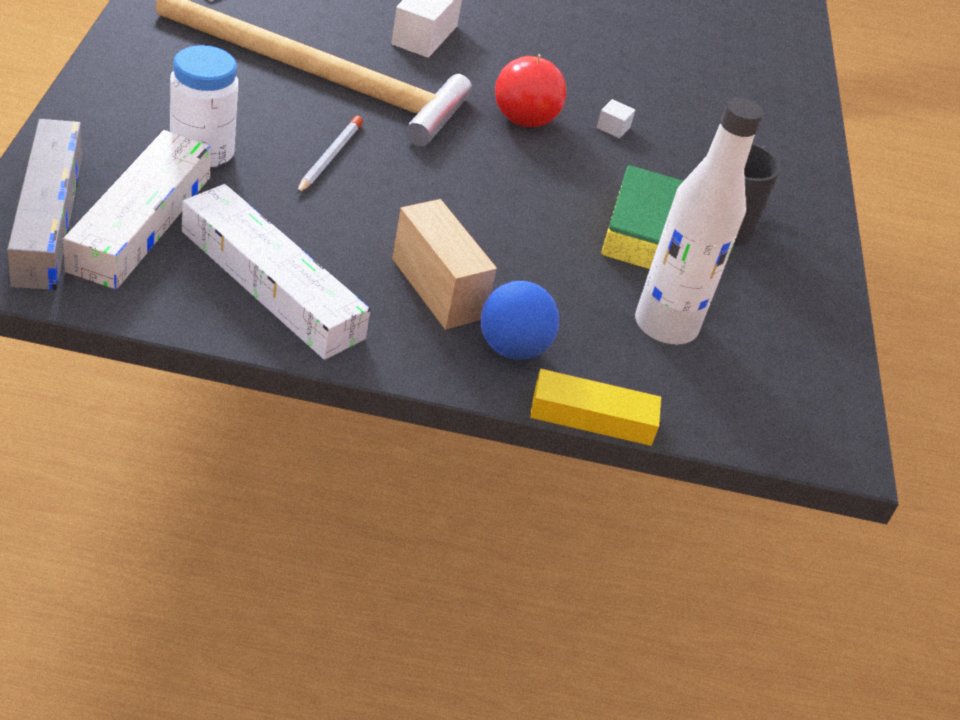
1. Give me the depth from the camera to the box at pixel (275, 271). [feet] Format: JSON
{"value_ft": 3.7}
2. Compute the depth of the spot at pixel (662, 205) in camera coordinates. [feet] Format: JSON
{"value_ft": 4.2}
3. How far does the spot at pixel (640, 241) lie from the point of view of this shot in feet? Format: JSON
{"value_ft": 4.1}
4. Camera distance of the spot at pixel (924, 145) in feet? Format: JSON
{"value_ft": 9.0}
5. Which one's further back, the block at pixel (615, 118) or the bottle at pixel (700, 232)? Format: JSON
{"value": "block"}
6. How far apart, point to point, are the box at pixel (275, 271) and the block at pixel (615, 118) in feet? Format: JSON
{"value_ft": 1.5}
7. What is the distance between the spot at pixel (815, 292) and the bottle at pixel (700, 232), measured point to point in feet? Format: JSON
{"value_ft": 0.8}
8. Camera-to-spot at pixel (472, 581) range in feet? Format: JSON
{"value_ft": 5.7}
